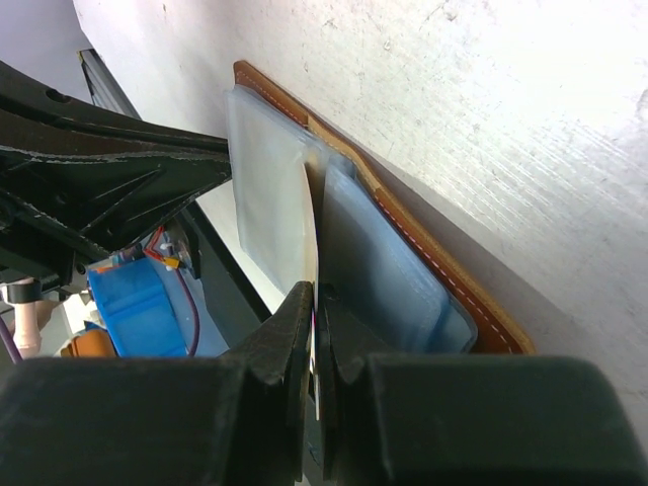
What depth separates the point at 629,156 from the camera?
6.6 centimetres

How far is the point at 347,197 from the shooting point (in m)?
0.13

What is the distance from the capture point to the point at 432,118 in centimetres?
9.7

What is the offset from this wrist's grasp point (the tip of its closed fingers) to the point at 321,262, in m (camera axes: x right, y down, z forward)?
(0.003, -0.011, 0.007)

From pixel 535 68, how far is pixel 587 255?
3.8 cm

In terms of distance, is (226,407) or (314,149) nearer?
(226,407)

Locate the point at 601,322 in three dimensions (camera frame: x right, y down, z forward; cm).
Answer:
(5.7, 1.7, 8.0)

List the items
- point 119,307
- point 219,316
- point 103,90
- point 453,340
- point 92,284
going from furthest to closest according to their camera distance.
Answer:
point 92,284 → point 119,307 → point 103,90 → point 219,316 → point 453,340

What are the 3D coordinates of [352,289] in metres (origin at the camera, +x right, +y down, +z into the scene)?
(0.011, 0.017, 0.141)

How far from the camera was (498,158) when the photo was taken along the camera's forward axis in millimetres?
86

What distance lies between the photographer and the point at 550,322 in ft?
0.30

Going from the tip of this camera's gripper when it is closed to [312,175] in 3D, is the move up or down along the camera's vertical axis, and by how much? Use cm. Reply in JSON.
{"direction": "up", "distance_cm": 4.2}

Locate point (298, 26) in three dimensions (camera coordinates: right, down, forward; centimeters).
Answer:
(-0.8, -7.0, 12.9)

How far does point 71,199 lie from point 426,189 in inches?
6.22

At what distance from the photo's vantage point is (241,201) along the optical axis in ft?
0.69

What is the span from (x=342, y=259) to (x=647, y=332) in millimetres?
87

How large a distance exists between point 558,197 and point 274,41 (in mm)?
111

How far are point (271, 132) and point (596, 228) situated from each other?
0.380ft

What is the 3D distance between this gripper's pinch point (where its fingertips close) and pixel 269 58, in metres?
0.09

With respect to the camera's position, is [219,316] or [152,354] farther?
[152,354]

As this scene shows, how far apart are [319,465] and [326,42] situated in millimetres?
294

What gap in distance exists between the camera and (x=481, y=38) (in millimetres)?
80

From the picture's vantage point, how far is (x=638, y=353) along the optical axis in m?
0.08

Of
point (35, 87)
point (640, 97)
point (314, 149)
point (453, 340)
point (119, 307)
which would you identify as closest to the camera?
point (640, 97)

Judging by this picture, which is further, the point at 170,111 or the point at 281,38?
the point at 170,111

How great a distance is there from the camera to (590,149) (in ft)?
0.23

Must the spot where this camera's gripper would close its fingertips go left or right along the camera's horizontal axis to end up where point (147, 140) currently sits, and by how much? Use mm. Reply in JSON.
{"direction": "left", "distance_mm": 75}
